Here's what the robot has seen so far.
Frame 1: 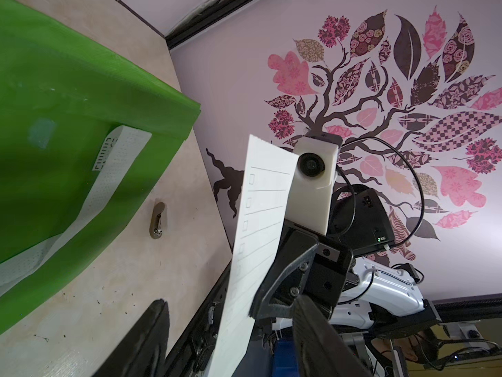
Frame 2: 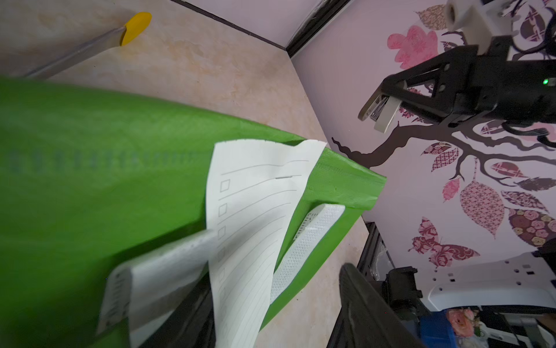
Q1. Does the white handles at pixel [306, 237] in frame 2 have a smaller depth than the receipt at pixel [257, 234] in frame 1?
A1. no

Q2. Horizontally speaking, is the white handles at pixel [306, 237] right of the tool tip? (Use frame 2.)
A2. yes

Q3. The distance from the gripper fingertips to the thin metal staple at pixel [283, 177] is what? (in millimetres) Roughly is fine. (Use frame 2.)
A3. 48 millimeters

